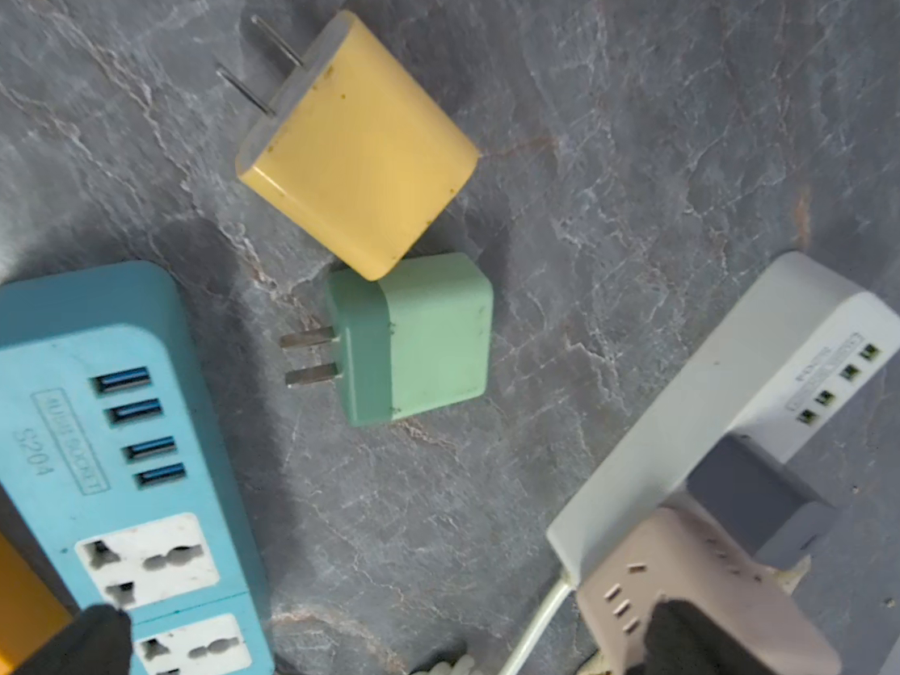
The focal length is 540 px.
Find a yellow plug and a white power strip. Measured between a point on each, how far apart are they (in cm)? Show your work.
Yellow plug: at (351, 155), depth ≈ 12.3 cm
White power strip: at (809, 333), depth ≈ 19.9 cm
Gap in the image plane ≈ 16.9 cm
Depth gap = 19.9 - 12.3 = 7.6 cm
Straight-line distance = √(gap in the image plane² + depth gap²) = √(16.9² + 7.6²) = 18.5 cm
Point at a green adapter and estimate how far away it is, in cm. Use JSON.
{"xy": [405, 337], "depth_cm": 15.3}
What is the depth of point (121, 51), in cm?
12.6
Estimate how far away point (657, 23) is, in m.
0.15
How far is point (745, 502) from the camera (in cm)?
20.2
